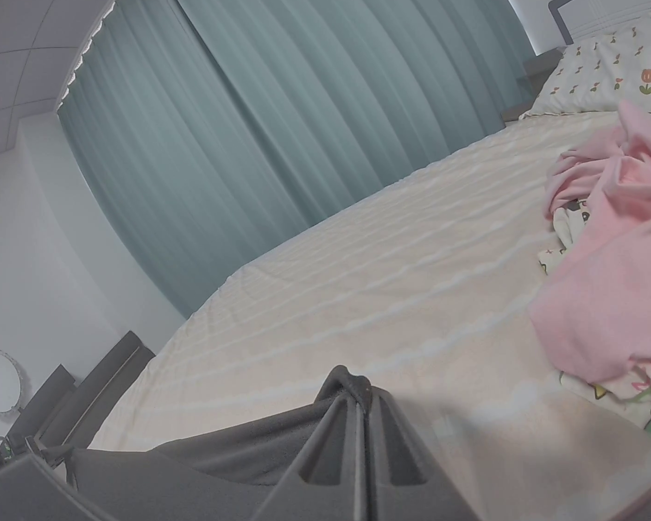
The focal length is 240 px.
1. Give me the depth of the surface at x=262, y=376. Answer in cm. No need to be exact.
31
2. If you measured from the camera, would the surface at x=158, y=346 or the surface at x=382, y=342 be closer?
surface at x=382, y=342
3. What depth does the camera see the surface at x=494, y=368 at, in cm? No need to be exact.
14
4. Would you say the surface at x=561, y=135 lies more than 20 centimetres from where the camera is?
yes
5. the depth at the surface at x=227, y=183, in cm? No need to be exact.
147
6. the depth at the surface at x=152, y=131, in cm? No need to be exact.
140
